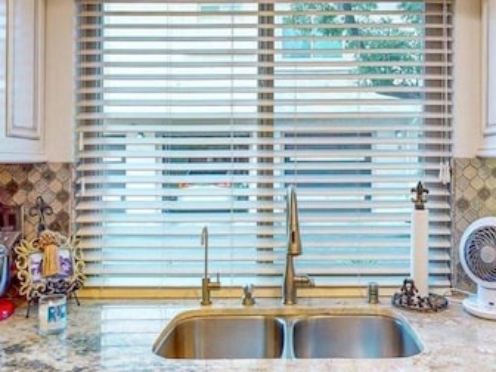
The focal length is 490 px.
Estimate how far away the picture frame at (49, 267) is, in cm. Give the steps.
Edges: (26, 239), (26, 316)
True span ≈ 25.6 cm
Span in pixels = 316 - 239 = 77 px
Distance = focal length · true span / span in pixels = 490 · 25.6 / 77 = 162.9 cm
